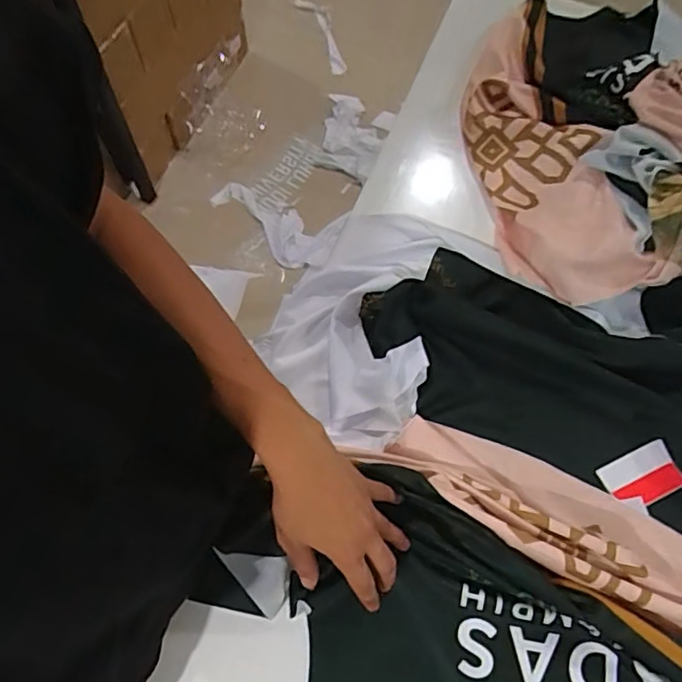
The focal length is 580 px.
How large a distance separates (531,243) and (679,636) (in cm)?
40.8

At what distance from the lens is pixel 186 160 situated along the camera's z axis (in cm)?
185.9

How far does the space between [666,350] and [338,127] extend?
1.52m

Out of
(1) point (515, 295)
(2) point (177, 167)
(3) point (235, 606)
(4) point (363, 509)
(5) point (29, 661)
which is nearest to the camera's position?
(5) point (29, 661)

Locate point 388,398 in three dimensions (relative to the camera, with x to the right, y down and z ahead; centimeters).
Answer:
(4.8, 6.1, 59.0)

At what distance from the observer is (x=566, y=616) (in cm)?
50.4

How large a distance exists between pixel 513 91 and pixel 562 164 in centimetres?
12.8

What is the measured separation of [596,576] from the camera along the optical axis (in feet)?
1.60

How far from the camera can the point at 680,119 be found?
0.67 m

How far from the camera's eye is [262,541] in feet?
1.69

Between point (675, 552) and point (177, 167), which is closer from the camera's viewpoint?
point (675, 552)

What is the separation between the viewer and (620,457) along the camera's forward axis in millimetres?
567

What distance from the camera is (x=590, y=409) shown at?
1.911ft

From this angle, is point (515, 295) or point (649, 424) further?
point (515, 295)

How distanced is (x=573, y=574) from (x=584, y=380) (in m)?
0.20

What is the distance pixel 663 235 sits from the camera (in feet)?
2.02

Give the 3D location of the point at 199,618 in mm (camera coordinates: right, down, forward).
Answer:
(-128, 251, 504)

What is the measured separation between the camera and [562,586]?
19.43 inches

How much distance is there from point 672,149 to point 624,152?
0.05 m

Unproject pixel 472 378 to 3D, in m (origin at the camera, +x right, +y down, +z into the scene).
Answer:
(0.135, 0.041, 0.599)

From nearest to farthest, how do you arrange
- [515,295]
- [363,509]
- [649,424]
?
[363,509], [649,424], [515,295]

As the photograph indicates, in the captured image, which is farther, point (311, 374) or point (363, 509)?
point (311, 374)

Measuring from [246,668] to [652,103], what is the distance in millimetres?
735
